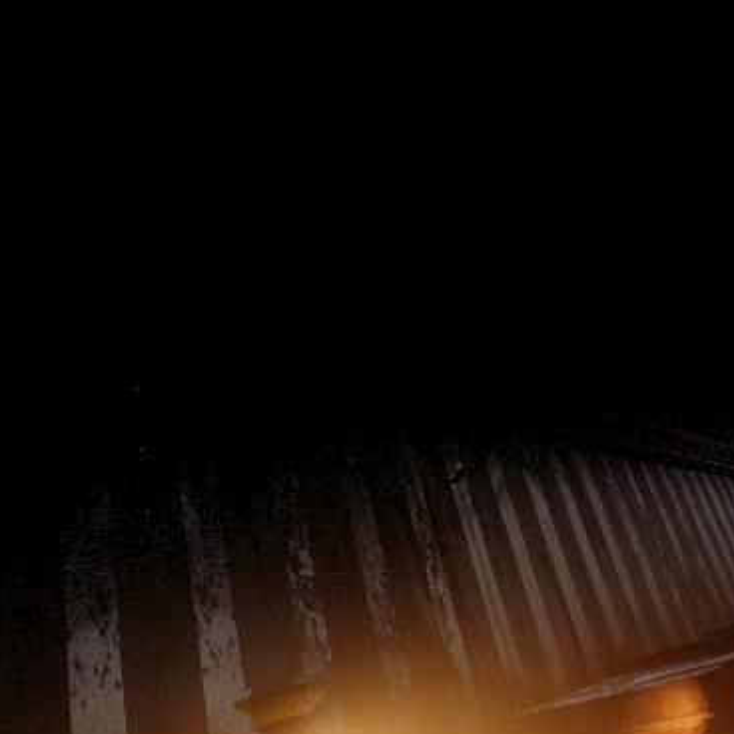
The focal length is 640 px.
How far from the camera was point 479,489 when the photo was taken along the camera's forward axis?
1994mm

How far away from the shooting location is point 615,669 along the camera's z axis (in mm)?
1938

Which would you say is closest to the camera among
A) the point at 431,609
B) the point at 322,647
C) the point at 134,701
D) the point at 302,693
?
the point at 134,701

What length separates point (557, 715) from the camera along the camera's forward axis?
4.74 feet

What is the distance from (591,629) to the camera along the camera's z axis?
2.02m

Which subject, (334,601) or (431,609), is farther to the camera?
(431,609)

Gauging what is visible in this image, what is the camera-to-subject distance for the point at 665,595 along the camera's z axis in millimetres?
2518

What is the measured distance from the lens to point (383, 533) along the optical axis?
1.61 m

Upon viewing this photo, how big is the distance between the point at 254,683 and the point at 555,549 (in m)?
1.29

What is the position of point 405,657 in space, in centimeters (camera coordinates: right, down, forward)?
(10, 70, 144)

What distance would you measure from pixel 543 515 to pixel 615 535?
516mm

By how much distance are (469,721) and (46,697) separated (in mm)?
975

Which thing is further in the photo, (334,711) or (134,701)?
(334,711)

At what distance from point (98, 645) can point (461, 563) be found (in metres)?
1.01

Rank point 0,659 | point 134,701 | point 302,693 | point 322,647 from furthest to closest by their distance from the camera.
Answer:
point 322,647, point 302,693, point 134,701, point 0,659

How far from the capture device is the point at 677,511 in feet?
10.0

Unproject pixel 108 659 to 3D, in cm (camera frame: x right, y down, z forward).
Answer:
(-42, 49, 104)

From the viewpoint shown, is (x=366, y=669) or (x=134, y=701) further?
(x=366, y=669)

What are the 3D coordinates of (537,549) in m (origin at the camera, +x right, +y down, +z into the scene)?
(0.58, 0.63, 2.05)

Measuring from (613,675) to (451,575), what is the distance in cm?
76

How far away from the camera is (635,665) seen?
1.90 meters

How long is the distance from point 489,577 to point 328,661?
67 cm

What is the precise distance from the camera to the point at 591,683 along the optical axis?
187 centimetres
